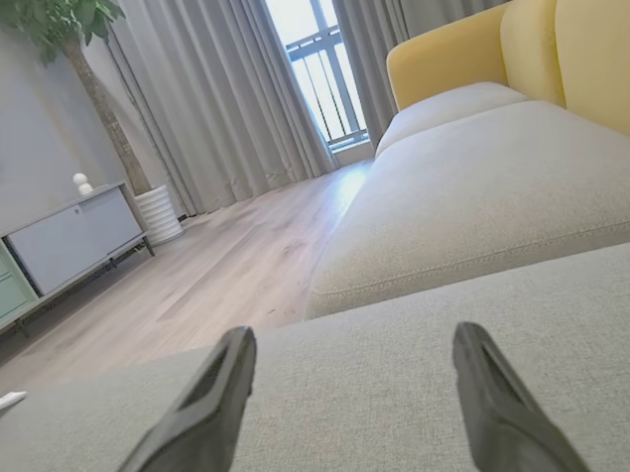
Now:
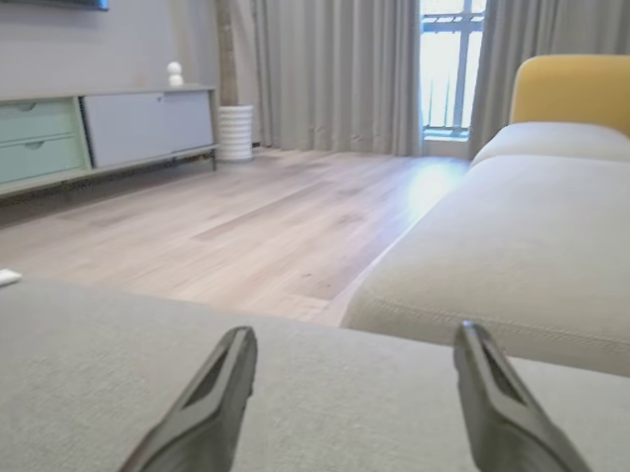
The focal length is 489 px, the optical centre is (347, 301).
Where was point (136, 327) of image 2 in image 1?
[137, 383]
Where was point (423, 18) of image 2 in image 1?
[286, 49]
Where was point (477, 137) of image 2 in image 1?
[377, 133]
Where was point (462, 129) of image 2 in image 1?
[362, 131]
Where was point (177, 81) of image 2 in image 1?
[86, 189]
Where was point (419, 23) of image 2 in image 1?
[285, 54]
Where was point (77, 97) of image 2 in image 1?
[1, 239]
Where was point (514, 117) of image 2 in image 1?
[399, 105]
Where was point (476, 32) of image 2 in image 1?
[338, 43]
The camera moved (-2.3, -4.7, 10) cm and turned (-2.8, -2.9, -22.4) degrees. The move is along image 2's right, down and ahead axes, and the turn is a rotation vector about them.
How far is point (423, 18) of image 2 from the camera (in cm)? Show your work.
In image 1: (286, 49)
Lens distortion: small
Corrected for the turn = (286, 49) rotated by (2.8, 2.9, 22.4) degrees = (417, 19)
Shift in x = 417 − 423 = -6 px, too small to triangulate
Depth ≈ 344.4 cm
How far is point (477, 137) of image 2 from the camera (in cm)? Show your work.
In image 1: (377, 133)
Lens distortion: small
Corrected for the turn = (377, 133) rotated by (2.8, 2.9, 22.4) degrees = (470, 135)
Shift in x = 470 − 477 = -7 px, too small to triangulate
Depth ≈ 349.4 cm
